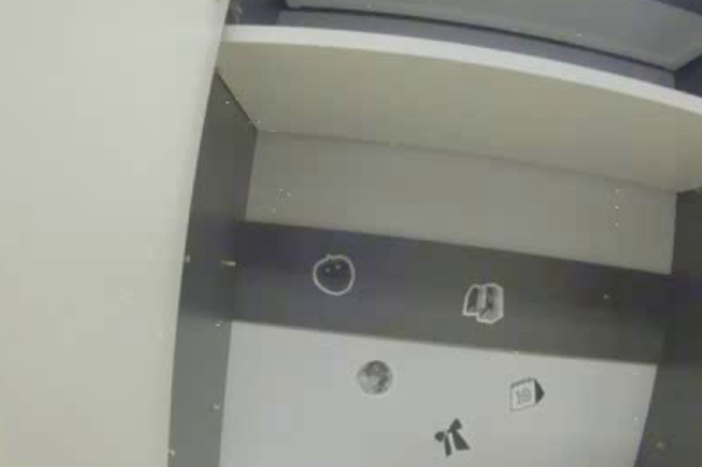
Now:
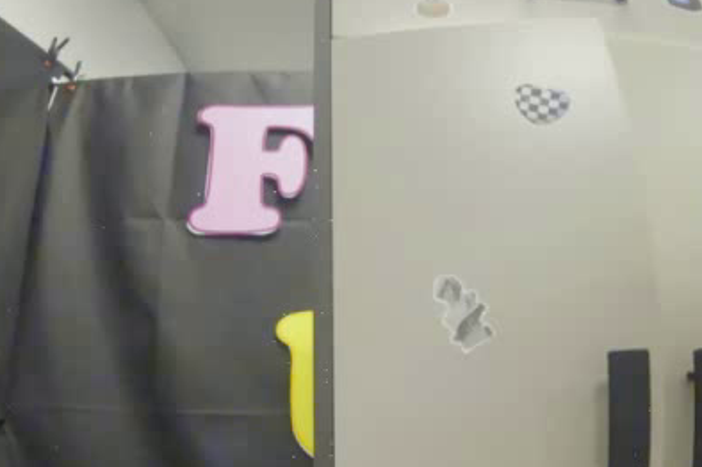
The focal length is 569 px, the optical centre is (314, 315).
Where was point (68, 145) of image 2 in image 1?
out of view
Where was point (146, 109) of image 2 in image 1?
out of view
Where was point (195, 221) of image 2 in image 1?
hidden
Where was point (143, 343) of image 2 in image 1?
hidden
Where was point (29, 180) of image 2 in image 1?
out of view
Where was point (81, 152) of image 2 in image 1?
out of view
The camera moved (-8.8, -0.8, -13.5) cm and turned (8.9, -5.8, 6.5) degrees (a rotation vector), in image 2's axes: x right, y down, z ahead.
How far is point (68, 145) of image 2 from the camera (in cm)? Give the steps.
Same point in image 1: out of view, so can't triangulate
Depth ≈ 114.9 cm
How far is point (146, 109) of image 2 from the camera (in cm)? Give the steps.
Same point in image 1: out of view, so can't triangulate
Depth ≈ 119.7 cm
